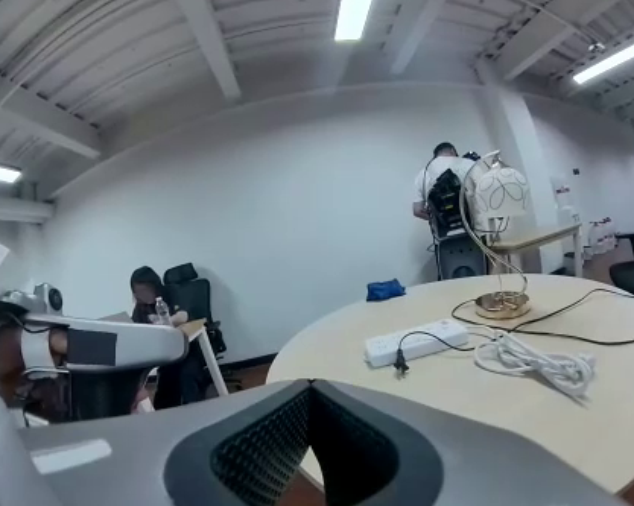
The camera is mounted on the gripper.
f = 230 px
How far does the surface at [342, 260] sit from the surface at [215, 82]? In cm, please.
221 cm.
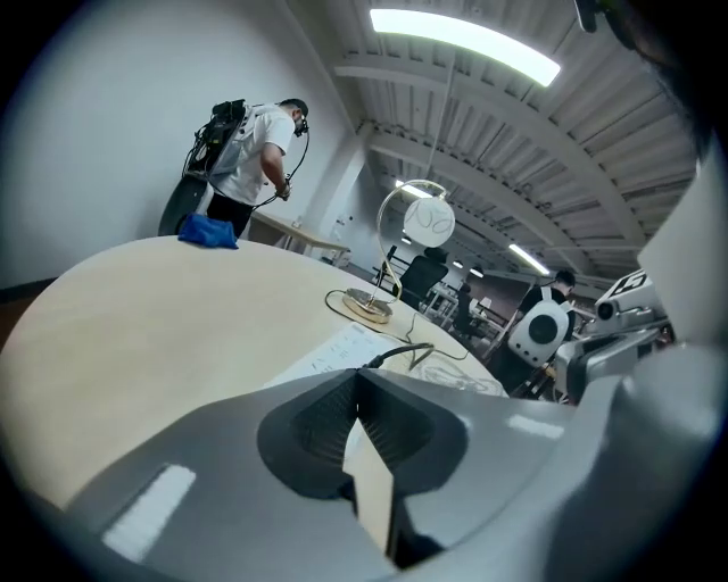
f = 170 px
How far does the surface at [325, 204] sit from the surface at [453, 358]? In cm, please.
270 cm.
